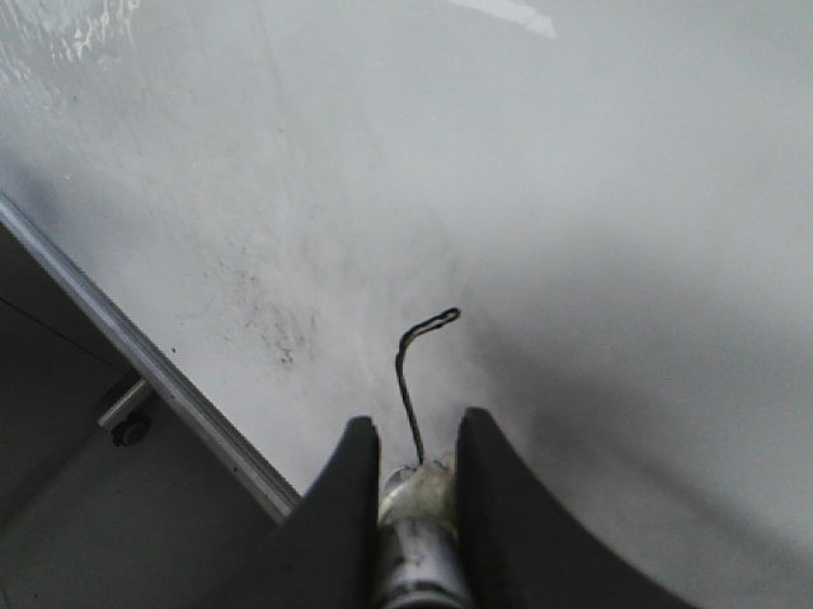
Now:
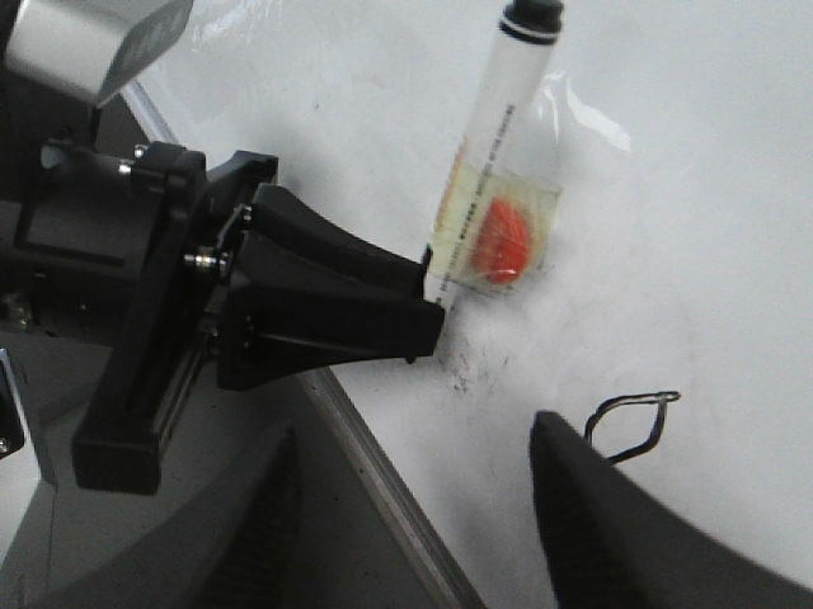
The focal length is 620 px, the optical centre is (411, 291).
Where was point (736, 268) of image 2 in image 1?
[468, 155]
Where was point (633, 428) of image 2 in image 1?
[432, 356]
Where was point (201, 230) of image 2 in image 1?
moved
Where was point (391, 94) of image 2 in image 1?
[129, 62]
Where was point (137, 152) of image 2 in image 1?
moved
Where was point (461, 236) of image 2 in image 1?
moved
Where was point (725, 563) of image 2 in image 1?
on the gripper
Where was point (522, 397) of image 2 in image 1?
[338, 353]
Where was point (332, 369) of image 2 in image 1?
[184, 372]
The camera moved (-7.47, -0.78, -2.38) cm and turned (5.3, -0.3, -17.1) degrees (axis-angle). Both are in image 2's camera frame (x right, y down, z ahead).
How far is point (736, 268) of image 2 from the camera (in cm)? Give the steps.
Match in image 1: (468, 155)
Lens distortion: small
Without the rotation = (468, 155) rotated by (-5.3, 0.3, 17.1) degrees = (499, 236)
Shift in x = 499 - 736 = -237 px
Pixels from centre = 499 - 411 = 88 px
Depth = (focal length · move right - pixels from centre · move ahead) / shift = (620 · (-7.47) - 88 · (-2.38)) / (-237) = (-4631.4 - (-209.44)) / (-237) = -4421.96 / (-237) = 18.7 cm
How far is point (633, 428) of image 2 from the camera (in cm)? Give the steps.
Match in image 1: (432, 356)
Lens distortion: small
Without the rotation = (432, 356) rotated by (-5.3, 0.3, 17.1) degrees = (407, 418)
Shift in x = 407 - 633 = -226 px
Pixels from centre = 407 - 411 = -4 px
Depth = (focal length · move right - pixels from centre · move ahead) / shift = (620 · (-7.47) - (-4) · (-2.38)) / (-226) = (-4631.4 - 9.52) / (-226) = -4640.92 / (-226) = 20.5 cm
